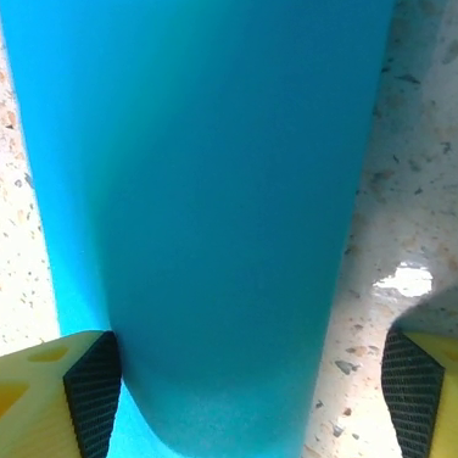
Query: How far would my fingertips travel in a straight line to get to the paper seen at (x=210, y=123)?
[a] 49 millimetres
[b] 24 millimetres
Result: [a] 49 millimetres
